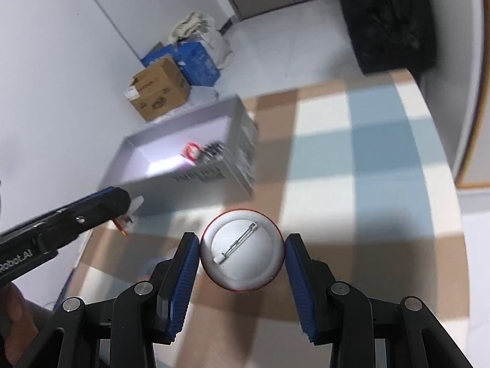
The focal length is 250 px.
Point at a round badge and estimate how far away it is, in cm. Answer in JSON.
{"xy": [241, 247], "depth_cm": 11.7}
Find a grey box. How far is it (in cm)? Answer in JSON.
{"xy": [187, 190], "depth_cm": 24.1}
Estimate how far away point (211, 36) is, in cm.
142.9
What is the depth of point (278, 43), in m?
1.504
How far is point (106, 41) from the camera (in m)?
1.055
